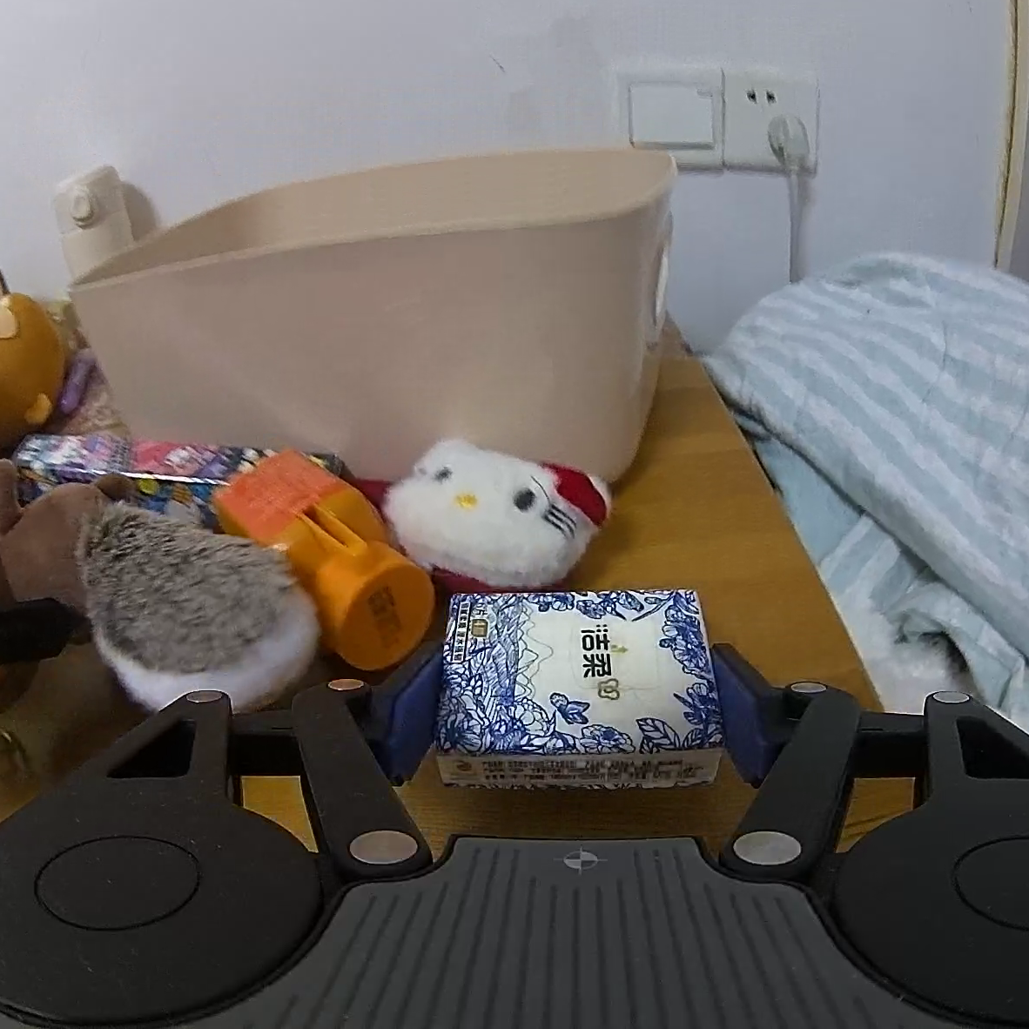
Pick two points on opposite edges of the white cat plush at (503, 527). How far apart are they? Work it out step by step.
Real span ~ 6.7 cm
Edge pixels: (385, 498), (585, 548)
Span in pixels = sqrt((585 - 385)**2 + (548 - 498)**2) = 206 px
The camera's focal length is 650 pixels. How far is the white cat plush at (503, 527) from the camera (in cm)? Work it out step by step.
Distance = focal length * real span / span in pixels = 650 * 6.7 / 206 = 21.1 cm
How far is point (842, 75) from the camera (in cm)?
42.7
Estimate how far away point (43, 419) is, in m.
0.358
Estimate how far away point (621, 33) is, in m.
0.405
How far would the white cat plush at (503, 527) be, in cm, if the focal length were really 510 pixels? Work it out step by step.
Distance = focal length * real span / span in pixels = 510 * 6.7 / 206 = 16.6 cm
